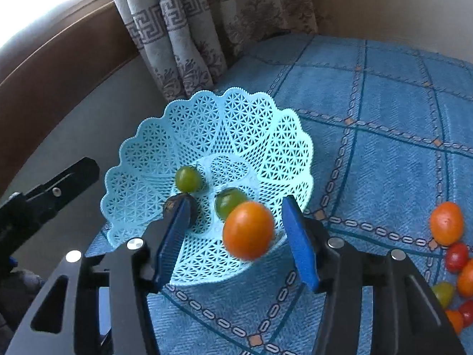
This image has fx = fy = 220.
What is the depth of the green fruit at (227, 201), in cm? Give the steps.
Actual span ≈ 3.0 cm
Edge pixels: (216, 211), (240, 190)
Apparent span = sqrt((240 - 216)^2 + (211 - 190)^2) = 32 px
Distance = focal length * actual span / apparent span = 220 * 3.0 / 32 = 20.6 cm
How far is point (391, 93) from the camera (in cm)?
25.7
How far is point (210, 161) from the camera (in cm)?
26.8
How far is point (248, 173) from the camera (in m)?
0.24
